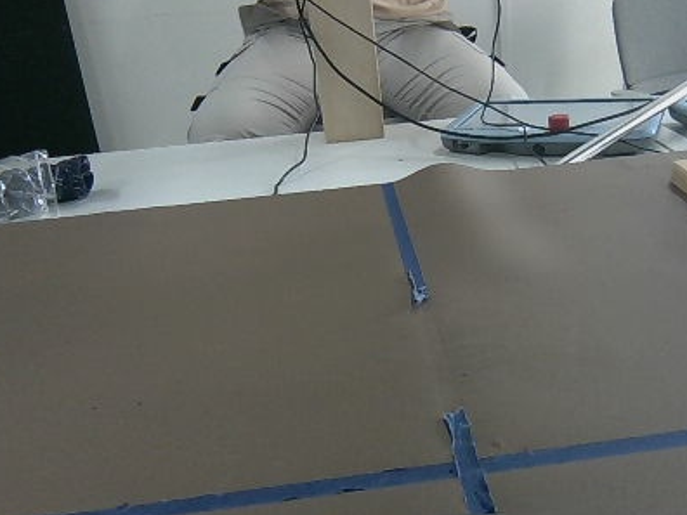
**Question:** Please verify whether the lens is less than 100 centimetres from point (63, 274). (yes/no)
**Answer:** yes

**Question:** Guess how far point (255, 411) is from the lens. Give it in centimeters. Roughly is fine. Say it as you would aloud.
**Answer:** thirty-seven centimetres

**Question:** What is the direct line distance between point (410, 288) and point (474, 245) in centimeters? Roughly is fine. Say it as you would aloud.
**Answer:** eight centimetres

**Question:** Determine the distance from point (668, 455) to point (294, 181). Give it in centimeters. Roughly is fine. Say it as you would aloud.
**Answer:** eighty-five centimetres

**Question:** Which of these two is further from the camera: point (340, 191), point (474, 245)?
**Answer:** point (340, 191)

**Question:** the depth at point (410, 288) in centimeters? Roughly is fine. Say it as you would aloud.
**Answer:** forty-eight centimetres

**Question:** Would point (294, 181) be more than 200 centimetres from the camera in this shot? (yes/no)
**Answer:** no

